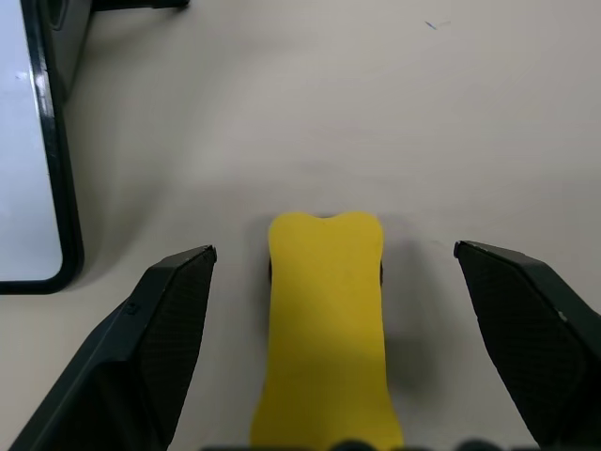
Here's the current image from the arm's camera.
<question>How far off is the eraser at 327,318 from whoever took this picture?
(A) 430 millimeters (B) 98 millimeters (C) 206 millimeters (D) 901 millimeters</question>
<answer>B</answer>
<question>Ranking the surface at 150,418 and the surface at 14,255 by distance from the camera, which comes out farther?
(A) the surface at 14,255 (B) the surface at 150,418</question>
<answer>A</answer>
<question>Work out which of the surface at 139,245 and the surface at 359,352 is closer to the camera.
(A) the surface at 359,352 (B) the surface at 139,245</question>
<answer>A</answer>
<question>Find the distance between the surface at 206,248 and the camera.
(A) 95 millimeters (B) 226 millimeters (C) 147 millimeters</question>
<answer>A</answer>
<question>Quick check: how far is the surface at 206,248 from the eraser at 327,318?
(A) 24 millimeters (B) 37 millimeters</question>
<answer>B</answer>
